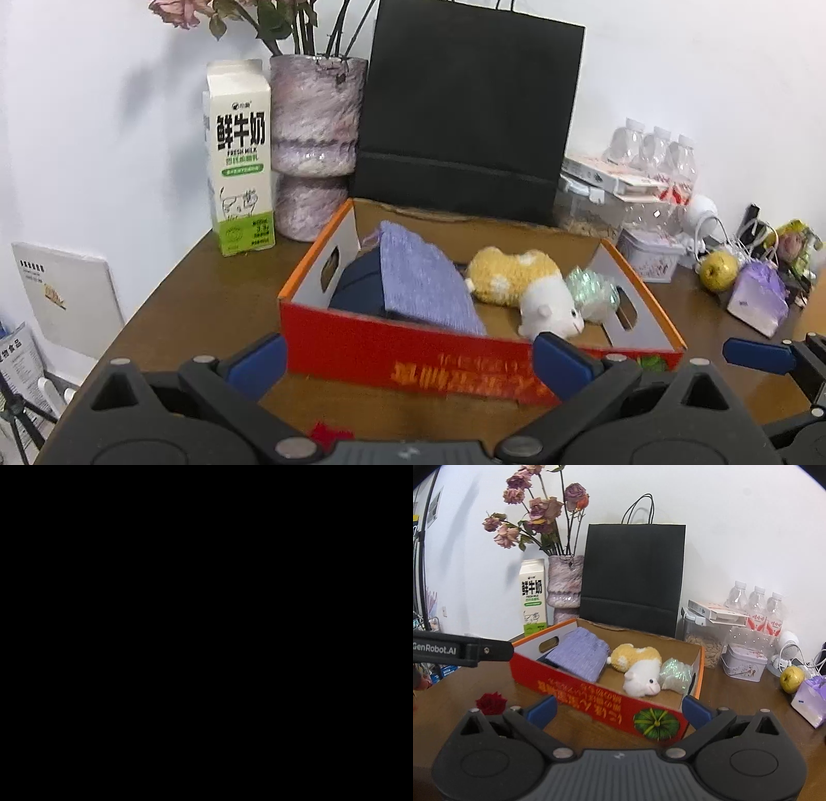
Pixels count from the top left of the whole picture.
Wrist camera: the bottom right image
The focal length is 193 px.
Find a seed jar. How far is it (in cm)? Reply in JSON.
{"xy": [705, 641], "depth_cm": 41.5}
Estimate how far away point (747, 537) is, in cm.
37.3
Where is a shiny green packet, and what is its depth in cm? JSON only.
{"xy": [676, 674], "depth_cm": 31.9}
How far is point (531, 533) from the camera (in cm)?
44.7
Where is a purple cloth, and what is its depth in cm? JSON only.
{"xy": [581, 656], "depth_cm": 35.4}
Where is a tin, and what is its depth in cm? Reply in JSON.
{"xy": [743, 664], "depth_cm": 38.5}
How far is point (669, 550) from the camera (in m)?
0.366
